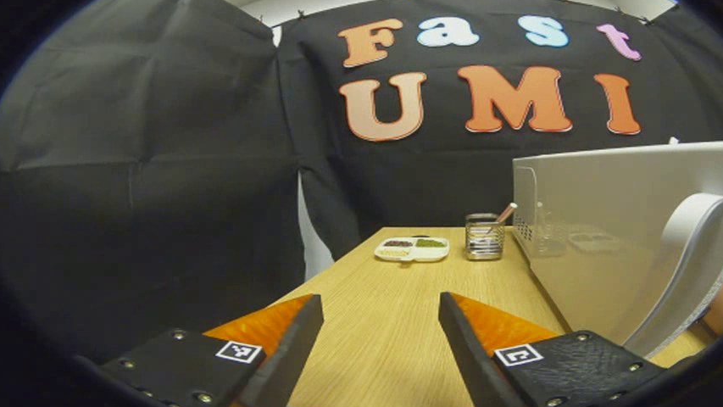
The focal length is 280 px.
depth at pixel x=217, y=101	75.2 cm
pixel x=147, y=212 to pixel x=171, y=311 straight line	32.1 cm
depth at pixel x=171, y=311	57.1 cm
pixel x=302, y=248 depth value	113.1 cm
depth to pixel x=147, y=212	53.7 cm
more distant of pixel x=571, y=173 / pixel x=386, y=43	pixel x=386, y=43
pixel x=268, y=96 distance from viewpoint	98.6 cm
